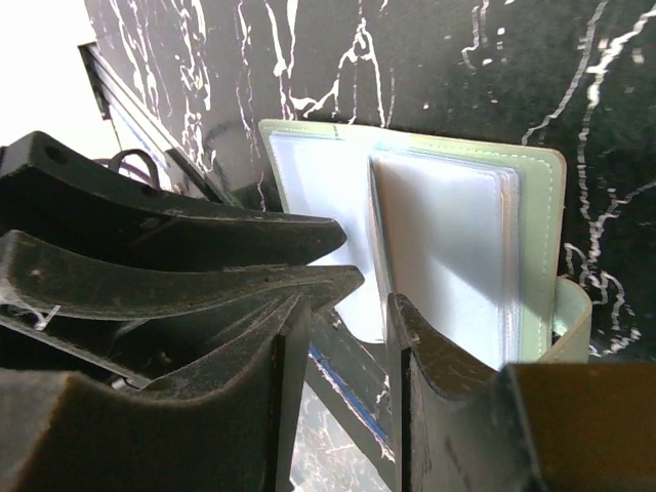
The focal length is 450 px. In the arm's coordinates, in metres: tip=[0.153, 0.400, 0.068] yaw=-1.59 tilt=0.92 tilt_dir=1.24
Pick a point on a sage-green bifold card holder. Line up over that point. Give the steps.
Sage-green bifold card holder: pixel (445, 205)
Going straight down, the gripper lands at: (439, 252)
Error right in the image ≈ 0.000 m
Error up in the image ≈ 0.021 m
Image right, in the arm's axes = (cos(yaw), sin(yaw)) = (cos(-1.59), sin(-1.59)) = (-0.019, -1.000)
Image up, in the arm's axes = (-sin(yaw), cos(yaw)) = (1.000, -0.019)
Move = error right · image right + error up · image up = 0.000 · (-0.019, -1.000) + 0.021 · (1.000, -0.019) = (0.021, 0.000) m
Target = tip + move = (0.153, 0.400) + (0.021, 0.000) = (0.174, 0.400) m
Distance to move = √(0.021² + 0.000²) = 0.021 m
Lined up before moving (within 0.02 m)? 0.021 ≥ 0.02, so no
